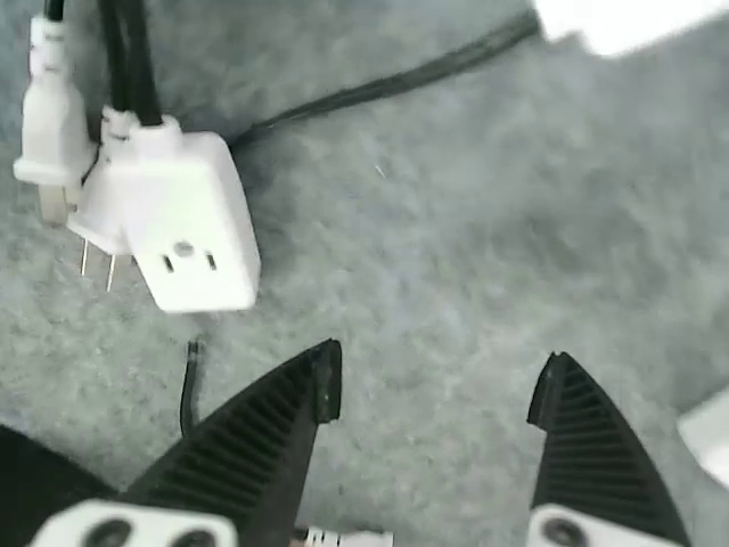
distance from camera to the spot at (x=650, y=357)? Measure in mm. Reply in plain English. The spot at (x=650, y=357) has a depth from the camera of 185 mm.
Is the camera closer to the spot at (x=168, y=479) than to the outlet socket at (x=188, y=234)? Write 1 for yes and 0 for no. 1
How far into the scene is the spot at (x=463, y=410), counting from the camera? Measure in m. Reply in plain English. Along the camera's viewing axis, the spot at (x=463, y=410) is 0.200 m out.
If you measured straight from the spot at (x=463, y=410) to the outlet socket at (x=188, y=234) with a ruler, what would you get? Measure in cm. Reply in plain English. The estimated distance from the outlet socket at (x=188, y=234) to the spot at (x=463, y=410) is 12.3 cm.
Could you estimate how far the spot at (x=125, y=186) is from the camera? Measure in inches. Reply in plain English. The z-distance from the camera to the spot at (x=125, y=186) is 5.0 in.
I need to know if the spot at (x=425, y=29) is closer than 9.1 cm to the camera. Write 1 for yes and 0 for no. 0
